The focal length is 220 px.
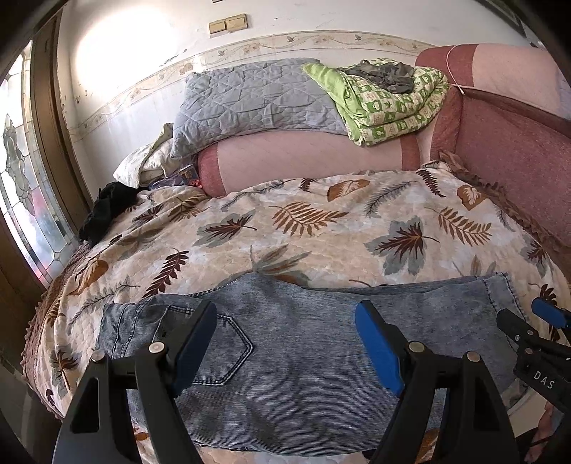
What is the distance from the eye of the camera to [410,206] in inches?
17.34

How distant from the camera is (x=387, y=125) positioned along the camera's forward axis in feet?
1.748

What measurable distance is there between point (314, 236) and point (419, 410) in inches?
15.04

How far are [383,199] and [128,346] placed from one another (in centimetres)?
58.3

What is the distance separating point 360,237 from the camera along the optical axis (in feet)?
1.300

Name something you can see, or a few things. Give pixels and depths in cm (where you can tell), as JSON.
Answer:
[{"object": "stained-glass door", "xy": [21, 186]}, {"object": "pink bolster", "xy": [314, 161], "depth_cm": 65.5}, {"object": "leaf-print bedspread", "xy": [321, 228], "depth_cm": 42.5}, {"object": "grey quilted pillow", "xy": [250, 96], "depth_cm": 57.6}, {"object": "dark garment", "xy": [107, 211], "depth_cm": 61.4}, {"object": "folded green blanket", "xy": [389, 104], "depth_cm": 47.4}]

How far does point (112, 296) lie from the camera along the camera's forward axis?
1.144ft

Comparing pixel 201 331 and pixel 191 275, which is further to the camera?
pixel 191 275

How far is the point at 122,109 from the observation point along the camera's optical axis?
71.9 centimetres

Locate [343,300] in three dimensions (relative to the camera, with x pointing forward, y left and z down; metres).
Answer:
(0.272, -0.076, 0.071)

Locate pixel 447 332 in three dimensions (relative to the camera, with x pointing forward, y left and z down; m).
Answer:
(0.196, -0.197, 0.105)

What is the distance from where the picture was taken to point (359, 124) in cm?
53.7

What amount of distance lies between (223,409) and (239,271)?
238 millimetres

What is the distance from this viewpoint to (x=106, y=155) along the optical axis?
85.0cm

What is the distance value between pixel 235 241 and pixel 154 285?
0.190 meters

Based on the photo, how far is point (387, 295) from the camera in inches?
10.54

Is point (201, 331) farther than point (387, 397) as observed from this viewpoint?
No
